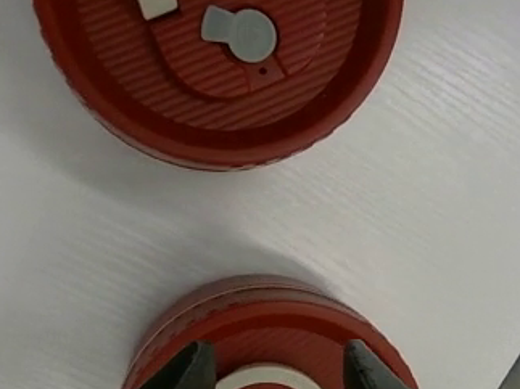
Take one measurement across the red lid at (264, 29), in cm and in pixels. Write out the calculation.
Real size ≈ 10.9 cm
Endpoints: (42, 29), (396, 29)
Apparent size = 396 - 42 = 354 px
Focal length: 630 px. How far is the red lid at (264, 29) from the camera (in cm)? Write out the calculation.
Distance = focal length · real size / apparent size = 630 · 10.9 / 354 = 19.4 cm
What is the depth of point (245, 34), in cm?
19.4
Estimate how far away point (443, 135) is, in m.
0.278
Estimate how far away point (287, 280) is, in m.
0.265
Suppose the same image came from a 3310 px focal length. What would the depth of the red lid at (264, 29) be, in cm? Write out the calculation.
Distance = focal length · real size / apparent size = 3310 · 10.9 / 354 = 101.9 cm
